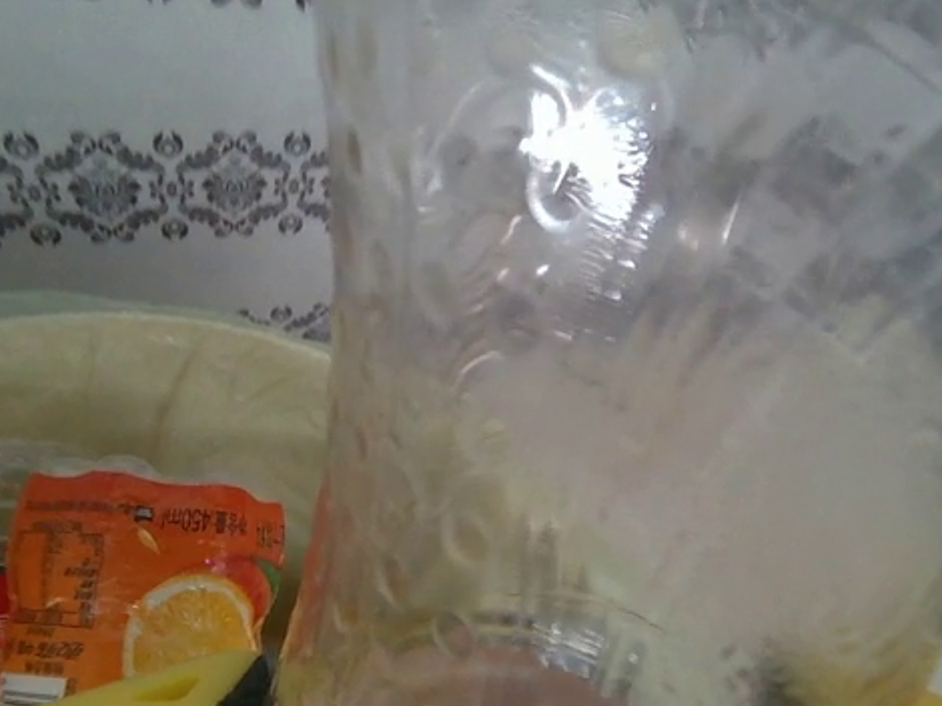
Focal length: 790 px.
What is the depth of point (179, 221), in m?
0.406
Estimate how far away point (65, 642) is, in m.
0.169
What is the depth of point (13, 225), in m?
0.375
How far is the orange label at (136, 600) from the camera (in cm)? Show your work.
Real size ≈ 5.8 cm
Edges: (9, 589), (266, 612)
Size in the image = √((266 − 9)² + (612 − 589)²) = 258 px
Depth = focal length × real size / size in the image = 790 × 5.8 / 258 = 17.8 cm
